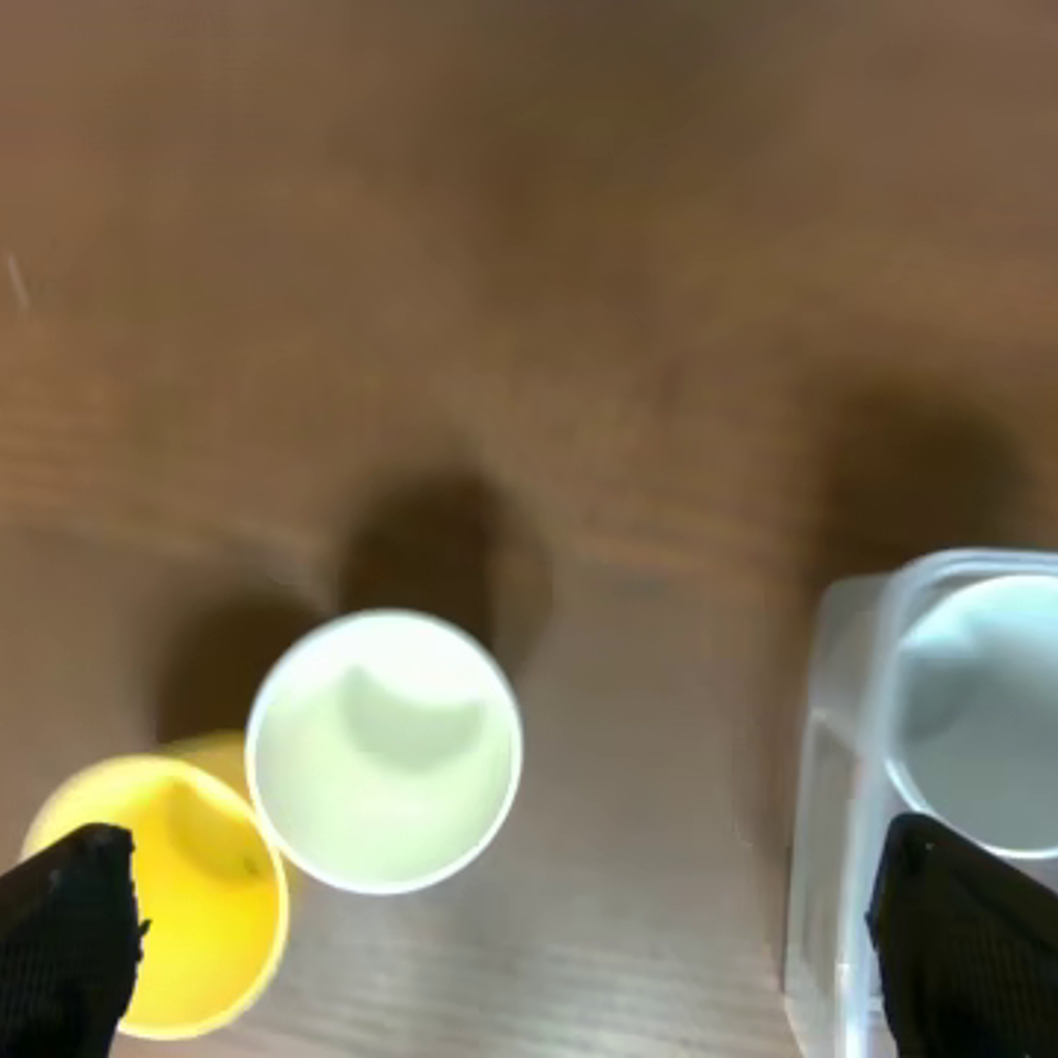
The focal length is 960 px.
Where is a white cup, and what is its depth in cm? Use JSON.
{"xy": [383, 739], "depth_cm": 34.5}
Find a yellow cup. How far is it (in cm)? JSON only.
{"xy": [221, 927], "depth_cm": 31.2}
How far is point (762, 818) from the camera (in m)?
0.343
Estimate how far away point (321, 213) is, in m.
0.346
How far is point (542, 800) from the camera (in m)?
0.345
